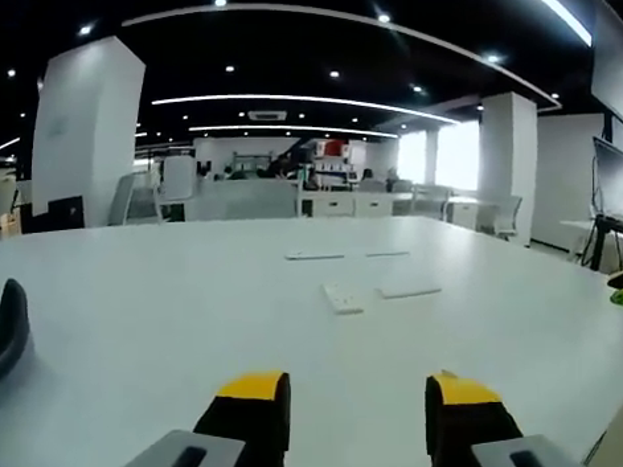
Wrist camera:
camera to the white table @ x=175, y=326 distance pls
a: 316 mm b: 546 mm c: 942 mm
a
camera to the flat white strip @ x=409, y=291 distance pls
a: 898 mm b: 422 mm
b
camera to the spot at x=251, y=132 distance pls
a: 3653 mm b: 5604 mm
b
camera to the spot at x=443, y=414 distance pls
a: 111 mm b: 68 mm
b
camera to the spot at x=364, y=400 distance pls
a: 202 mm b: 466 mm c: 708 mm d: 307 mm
a
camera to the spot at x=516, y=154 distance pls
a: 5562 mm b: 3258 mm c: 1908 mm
b
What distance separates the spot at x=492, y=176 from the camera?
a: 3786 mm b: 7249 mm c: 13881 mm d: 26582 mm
a
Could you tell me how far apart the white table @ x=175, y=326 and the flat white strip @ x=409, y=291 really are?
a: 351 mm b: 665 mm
a
